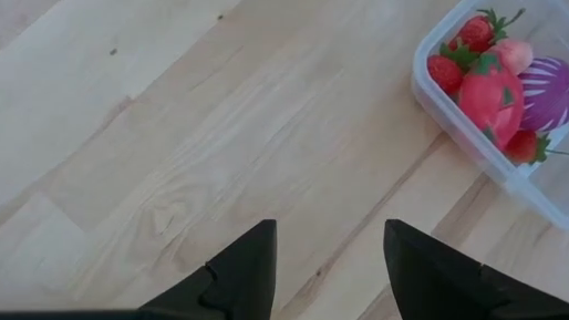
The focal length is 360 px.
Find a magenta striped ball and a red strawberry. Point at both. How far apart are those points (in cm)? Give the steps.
Magenta striped ball: at (549, 79), depth ≈ 25.4 cm
Red strawberry: at (444, 71), depth ≈ 25.8 cm
Gap across the image ≈ 7.5 cm
Depth gap = 25.8 − 25.4 = 0.4 cm
Total distance = √(gap across the image² + depth gap²) = √(7.5² + 0.4²) = 7.5 cm
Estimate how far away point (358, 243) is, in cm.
27.4
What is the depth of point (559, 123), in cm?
26.0
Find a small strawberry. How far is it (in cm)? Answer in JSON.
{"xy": [525, 150], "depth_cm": 27.2}
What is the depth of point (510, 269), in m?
0.28
